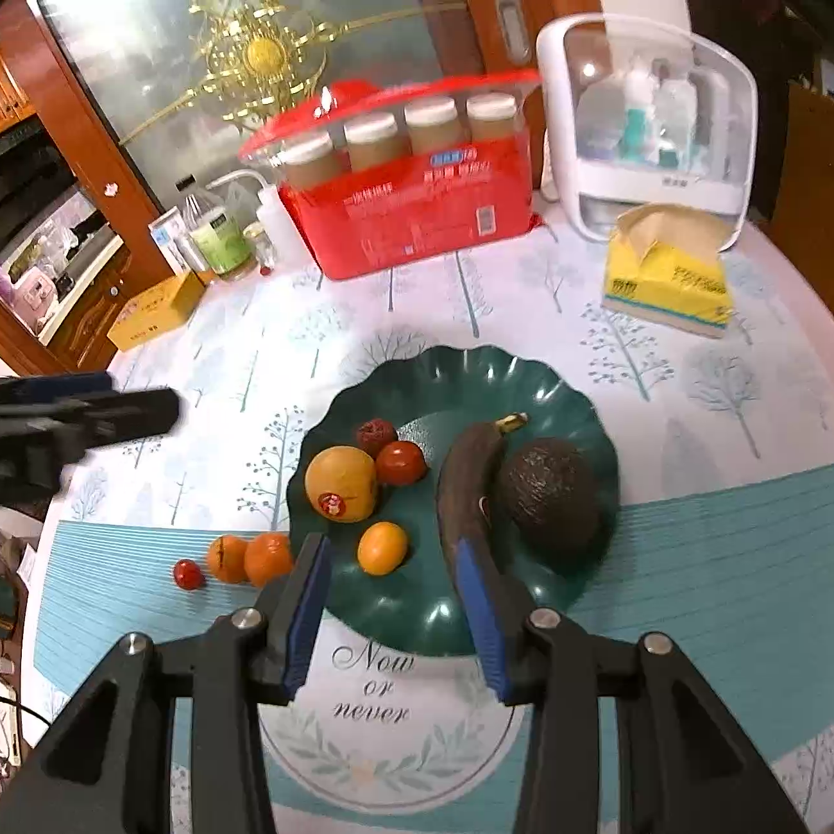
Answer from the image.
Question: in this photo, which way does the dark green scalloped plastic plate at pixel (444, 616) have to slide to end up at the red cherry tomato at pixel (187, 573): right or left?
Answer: left

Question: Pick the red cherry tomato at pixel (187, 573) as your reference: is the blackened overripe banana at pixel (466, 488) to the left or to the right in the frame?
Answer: right

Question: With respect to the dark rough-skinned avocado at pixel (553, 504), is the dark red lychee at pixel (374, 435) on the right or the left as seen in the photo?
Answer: left

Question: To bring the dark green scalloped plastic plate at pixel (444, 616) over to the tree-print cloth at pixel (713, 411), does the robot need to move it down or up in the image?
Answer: up

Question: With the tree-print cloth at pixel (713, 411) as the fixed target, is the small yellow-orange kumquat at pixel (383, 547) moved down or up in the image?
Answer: up

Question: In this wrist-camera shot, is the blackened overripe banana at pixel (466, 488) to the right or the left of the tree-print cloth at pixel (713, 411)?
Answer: left

